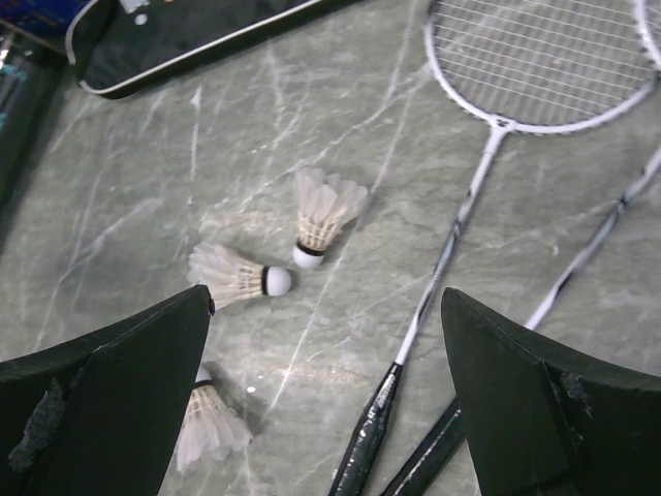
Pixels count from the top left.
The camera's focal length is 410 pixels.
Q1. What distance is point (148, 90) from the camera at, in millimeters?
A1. 434mm.

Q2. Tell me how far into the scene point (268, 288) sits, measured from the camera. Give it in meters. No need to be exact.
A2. 0.35m.

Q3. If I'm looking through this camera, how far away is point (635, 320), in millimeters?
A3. 299mm.

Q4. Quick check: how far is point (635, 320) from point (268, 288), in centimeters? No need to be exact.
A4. 29cm.

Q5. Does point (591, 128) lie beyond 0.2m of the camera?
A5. Yes.

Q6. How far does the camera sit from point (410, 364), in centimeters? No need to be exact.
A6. 34cm.

